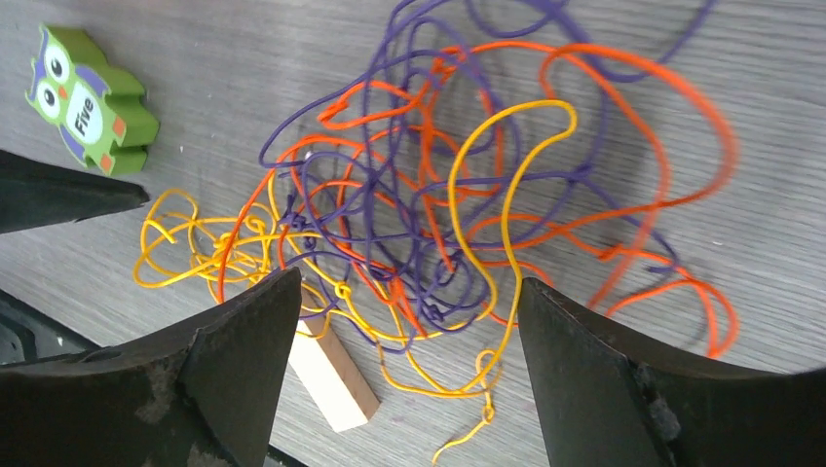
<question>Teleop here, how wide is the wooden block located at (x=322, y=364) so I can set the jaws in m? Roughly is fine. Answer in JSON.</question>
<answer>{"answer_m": 0.03}</answer>
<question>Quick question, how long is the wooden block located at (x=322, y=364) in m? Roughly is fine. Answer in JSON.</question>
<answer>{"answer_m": 0.05}</answer>
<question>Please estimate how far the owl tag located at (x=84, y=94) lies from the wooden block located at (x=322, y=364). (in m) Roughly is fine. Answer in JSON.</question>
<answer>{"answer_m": 0.18}</answer>
